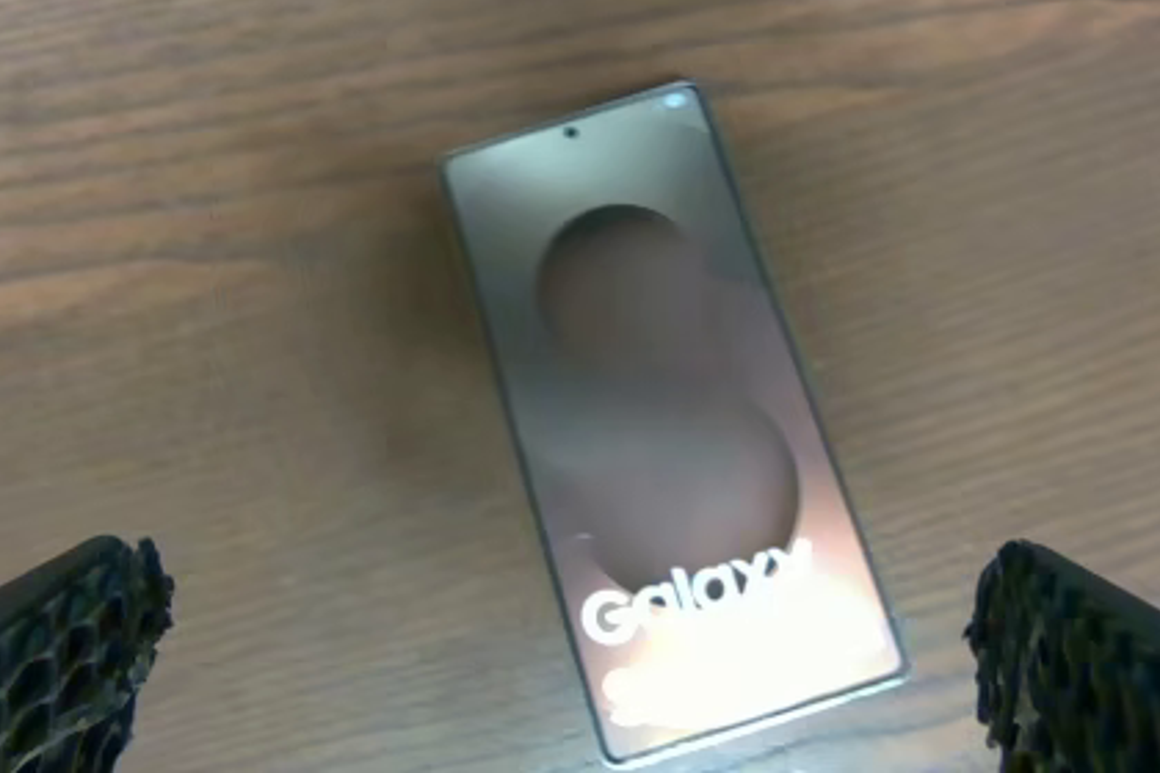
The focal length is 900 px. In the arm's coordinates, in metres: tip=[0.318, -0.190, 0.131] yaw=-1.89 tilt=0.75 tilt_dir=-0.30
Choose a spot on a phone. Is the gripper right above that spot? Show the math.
Phone: pixel (719, 594)
Spot straight below the gripper: (572, 570)
Offset right in the image ≈ 0.037 m
Offset up in the image ≈ -0.006 m
Image right, in the arm's axes = (cos(yaw), sin(yaw)) = (cos(-1.89), sin(-1.89)) = (-0.314, -0.949)
Image up, in the arm's axes = (-sin(yaw), cos(yaw)) = (0.949, -0.314)
Move = offset right · image right + offset up · image up = 0.037 · (-0.314, -0.949) + (-0.006) · (0.949, -0.314) = (-0.017, -0.033) m
Target = tip + move = (0.318, -0.190) + (-0.017, -0.033) = (0.301, -0.223) m
Length of the move = √((-0.017)² + (-0.033)²) = 0.037 m
Lined up (within 0.02 m)? 0.037 ≥ 0.02, so no
